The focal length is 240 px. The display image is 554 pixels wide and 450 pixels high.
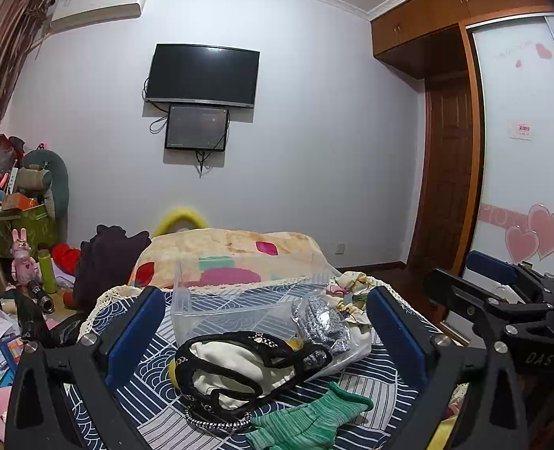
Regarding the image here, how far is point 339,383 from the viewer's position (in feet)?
0.784

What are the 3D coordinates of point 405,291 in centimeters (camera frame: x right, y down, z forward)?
(114.2, 59.3, 189.2)

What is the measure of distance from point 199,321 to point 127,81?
1.707m

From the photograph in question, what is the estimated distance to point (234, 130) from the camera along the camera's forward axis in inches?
60.76

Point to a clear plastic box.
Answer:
[242,300]

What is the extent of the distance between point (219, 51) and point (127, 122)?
30.84 inches

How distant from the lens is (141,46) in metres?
1.150

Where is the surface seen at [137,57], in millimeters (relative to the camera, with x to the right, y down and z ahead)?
(-955, -1160, 1168)

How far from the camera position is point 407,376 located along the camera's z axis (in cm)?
6.8

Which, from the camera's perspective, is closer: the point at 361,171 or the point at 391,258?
the point at 361,171

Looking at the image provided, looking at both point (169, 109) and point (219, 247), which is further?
point (169, 109)

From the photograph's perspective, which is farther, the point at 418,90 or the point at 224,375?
the point at 418,90

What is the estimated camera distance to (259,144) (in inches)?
63.93

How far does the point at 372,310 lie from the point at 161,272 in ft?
2.144

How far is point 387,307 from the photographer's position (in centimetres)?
9.5

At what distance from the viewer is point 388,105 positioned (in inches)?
74.07

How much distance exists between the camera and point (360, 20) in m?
1.583

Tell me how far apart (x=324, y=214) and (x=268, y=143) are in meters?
0.710
